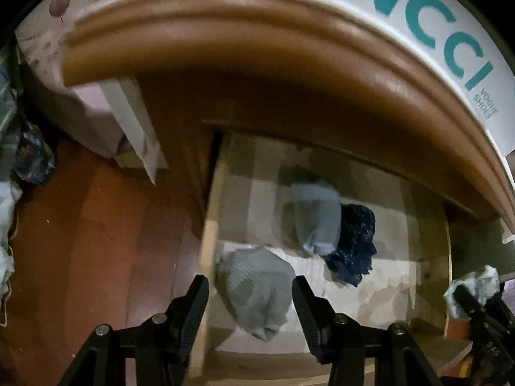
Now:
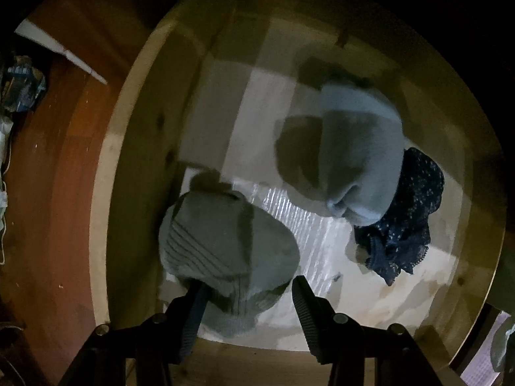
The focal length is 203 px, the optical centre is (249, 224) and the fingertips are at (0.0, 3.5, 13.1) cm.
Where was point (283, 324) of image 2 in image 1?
[298, 330]
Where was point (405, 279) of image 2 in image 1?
[373, 285]
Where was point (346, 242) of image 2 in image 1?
[323, 270]
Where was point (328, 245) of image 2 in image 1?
[312, 274]
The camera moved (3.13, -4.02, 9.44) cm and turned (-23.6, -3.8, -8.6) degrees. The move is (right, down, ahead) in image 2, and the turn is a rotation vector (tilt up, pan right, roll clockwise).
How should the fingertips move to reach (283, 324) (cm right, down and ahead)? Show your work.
In image 1: (298, 330)
Lens distortion: too large to triangulate
Depth ≈ 14.7 cm
Right of the camera ≈ 2.7 cm
Down from the camera ≈ 8.0 cm
Offset = (right, down, depth) - fingertips = (2.7, 8.0, 14.7) - (0.0, 3.5, 13.1) = (2.7, 4.5, 1.6) cm
Would closing now pinch that exact spot? no
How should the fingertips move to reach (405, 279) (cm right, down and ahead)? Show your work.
In image 1: (373, 285)
Lens distortion: too large to triangulate
Depth ≈ 15.0 cm
Right of the camera ≈ 15.2 cm
Down from the camera ≈ 5.4 cm
Offset = (right, down, depth) - fingertips = (15.2, 5.4, 15.0) - (0.0, 3.5, 13.1) = (15.2, 1.9, 1.9) cm
Would closing now pinch that exact spot? no
